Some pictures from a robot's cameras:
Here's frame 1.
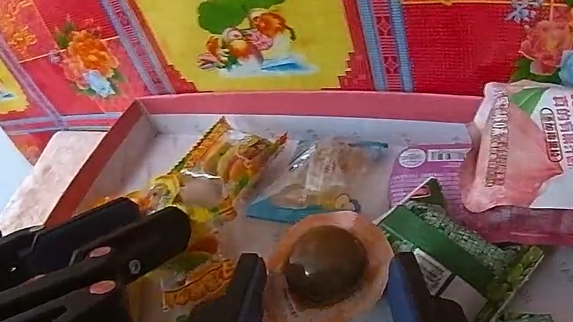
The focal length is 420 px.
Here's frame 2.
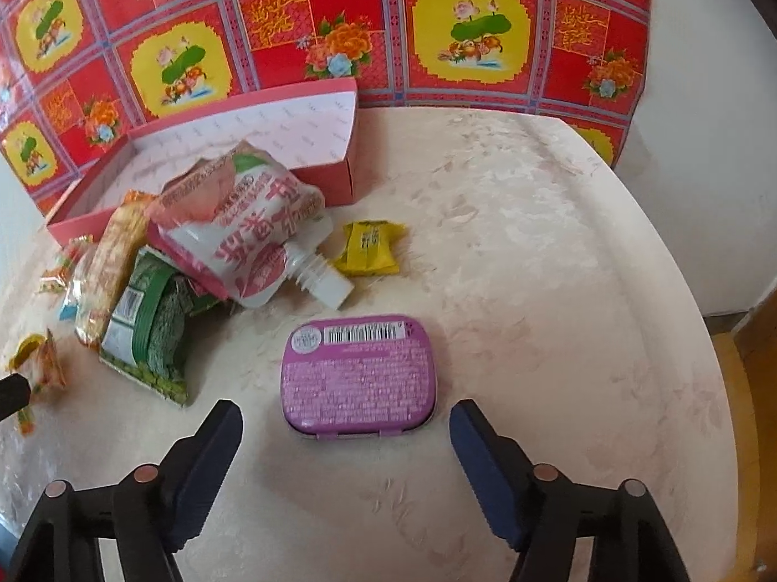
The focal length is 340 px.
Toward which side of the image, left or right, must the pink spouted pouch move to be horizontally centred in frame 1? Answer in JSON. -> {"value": "left"}
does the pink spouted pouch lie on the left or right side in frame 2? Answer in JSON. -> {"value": "left"}
